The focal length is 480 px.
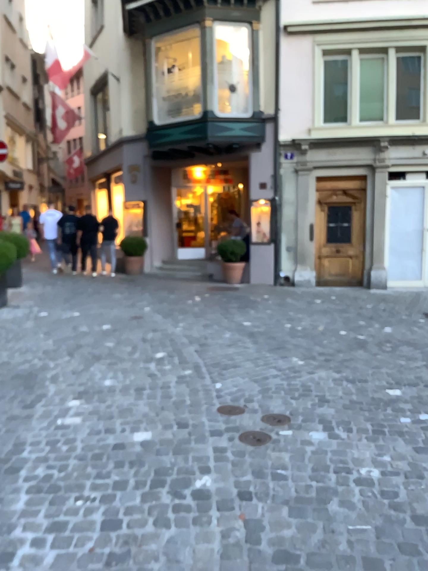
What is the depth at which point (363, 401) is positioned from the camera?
3467mm

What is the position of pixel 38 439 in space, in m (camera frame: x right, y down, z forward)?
(-1.07, 0.98, 2.95)

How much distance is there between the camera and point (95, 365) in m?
4.51

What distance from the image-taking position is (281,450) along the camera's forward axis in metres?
2.75

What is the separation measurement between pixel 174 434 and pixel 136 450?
11.4 inches

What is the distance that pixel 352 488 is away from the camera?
7.66 ft

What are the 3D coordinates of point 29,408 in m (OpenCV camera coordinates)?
(-1.32, 0.92, 3.46)

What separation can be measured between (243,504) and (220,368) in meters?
2.19

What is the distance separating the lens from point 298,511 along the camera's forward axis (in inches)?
85.6

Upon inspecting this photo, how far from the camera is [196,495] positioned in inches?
91.0

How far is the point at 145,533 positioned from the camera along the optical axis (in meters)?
2.04

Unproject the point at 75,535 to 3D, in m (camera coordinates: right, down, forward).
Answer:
(-0.58, 1.08, 2.04)

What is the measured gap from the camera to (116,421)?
3.20 metres

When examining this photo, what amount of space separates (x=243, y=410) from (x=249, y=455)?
2.19 ft

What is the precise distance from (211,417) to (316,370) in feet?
4.45

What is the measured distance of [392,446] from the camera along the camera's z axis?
9.06 ft
